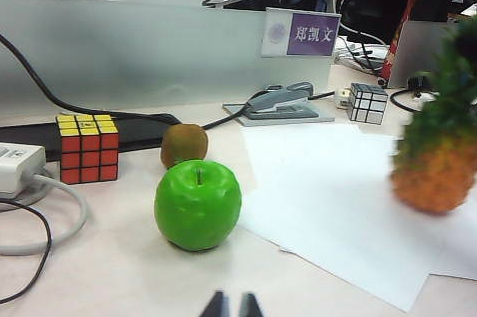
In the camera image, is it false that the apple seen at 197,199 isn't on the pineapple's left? Yes
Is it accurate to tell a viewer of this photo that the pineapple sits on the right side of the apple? Yes
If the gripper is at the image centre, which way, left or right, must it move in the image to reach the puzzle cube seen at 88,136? Left
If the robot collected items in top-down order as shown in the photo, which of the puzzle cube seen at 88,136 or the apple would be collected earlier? The puzzle cube
